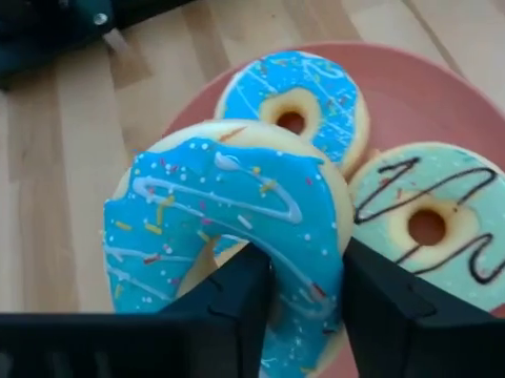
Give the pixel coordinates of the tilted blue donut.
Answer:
column 240, row 227
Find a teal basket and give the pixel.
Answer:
not in this picture
